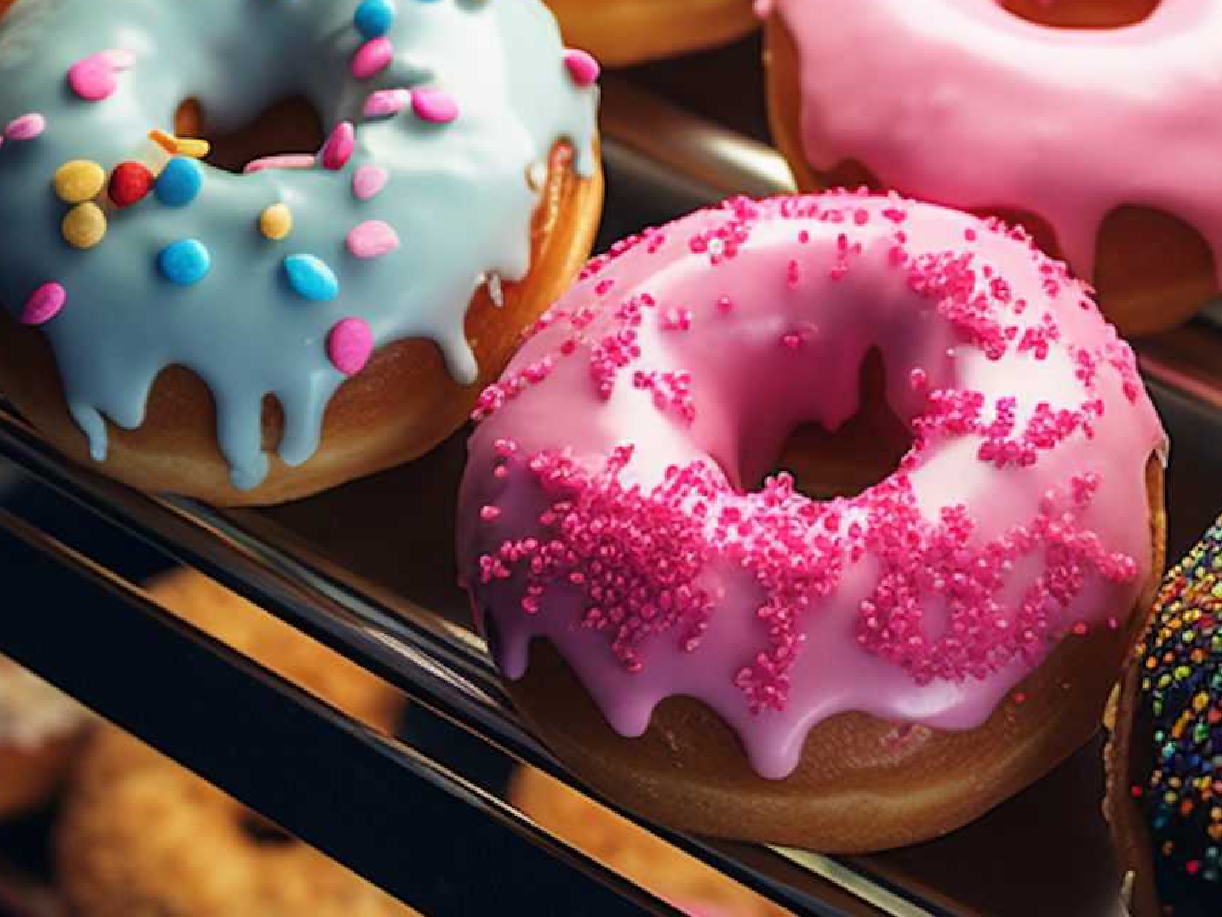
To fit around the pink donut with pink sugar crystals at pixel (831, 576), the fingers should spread 9.5 centimeters.
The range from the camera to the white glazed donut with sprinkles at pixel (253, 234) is 55.3 centimeters.
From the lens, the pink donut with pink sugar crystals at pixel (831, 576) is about 49.9 centimeters away.
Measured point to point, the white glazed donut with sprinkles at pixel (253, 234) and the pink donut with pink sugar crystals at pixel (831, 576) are 10.5 centimeters apart.
